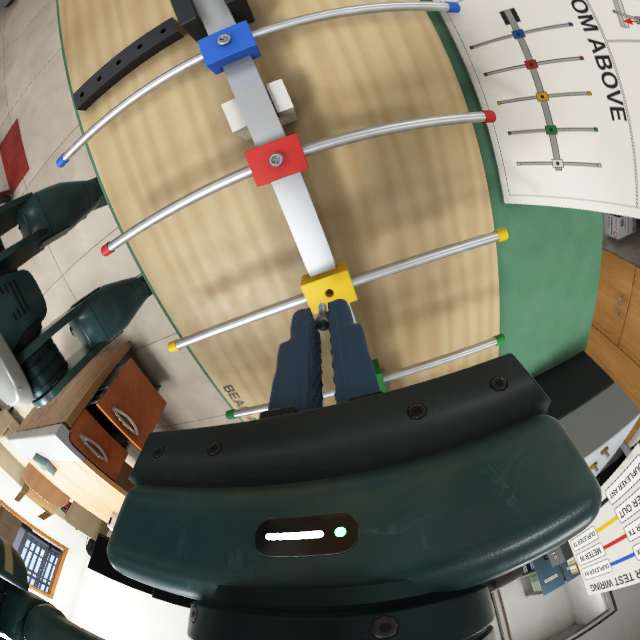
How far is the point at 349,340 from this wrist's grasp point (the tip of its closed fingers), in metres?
0.045

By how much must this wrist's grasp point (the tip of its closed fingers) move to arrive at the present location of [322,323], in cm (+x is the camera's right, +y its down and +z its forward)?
(-0.1, 0.2, -0.2)

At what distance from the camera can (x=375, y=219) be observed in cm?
22.4

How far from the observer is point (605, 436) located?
20.3cm

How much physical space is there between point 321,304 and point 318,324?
0.021 m

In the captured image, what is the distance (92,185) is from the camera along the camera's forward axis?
40.9 centimetres

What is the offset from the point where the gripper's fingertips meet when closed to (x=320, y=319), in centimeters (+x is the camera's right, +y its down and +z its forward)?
(-0.2, 0.0, -0.6)

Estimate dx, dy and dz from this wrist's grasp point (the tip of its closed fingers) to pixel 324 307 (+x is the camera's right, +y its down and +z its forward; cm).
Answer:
(0.1, -0.7, 0.8)

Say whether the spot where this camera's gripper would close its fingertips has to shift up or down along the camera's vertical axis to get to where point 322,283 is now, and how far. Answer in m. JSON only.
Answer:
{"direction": "up", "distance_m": 0.025}

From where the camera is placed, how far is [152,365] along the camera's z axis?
4.562 feet

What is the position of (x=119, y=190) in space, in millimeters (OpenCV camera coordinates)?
(-192, -124, 197)

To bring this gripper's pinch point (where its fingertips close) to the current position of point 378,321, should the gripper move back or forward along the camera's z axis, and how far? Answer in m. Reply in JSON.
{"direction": "forward", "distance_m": 0.121}

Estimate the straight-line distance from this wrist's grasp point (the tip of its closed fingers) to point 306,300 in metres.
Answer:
0.044

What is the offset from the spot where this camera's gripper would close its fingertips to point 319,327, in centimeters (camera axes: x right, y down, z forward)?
(-0.2, 0.4, -0.4)

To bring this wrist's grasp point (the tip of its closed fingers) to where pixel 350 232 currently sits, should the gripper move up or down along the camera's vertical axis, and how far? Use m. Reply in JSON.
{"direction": "up", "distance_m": 0.075}

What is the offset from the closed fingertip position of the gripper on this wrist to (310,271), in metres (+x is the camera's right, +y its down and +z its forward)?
(-0.009, -0.034, 0.042)

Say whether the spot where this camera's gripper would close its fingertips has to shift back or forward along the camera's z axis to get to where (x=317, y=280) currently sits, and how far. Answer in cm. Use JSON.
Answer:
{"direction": "forward", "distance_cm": 3.3}

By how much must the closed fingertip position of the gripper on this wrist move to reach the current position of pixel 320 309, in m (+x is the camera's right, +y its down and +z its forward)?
(-0.002, -0.006, 0.007)
